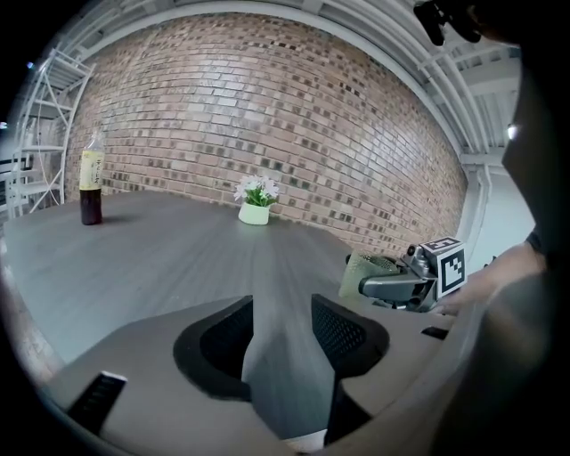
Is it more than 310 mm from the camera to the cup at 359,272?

No

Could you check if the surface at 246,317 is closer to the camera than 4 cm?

No

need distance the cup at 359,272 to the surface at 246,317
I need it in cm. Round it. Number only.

16

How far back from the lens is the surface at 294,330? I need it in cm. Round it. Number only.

15

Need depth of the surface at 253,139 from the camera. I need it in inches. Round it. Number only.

26

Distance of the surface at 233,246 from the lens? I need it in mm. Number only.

321

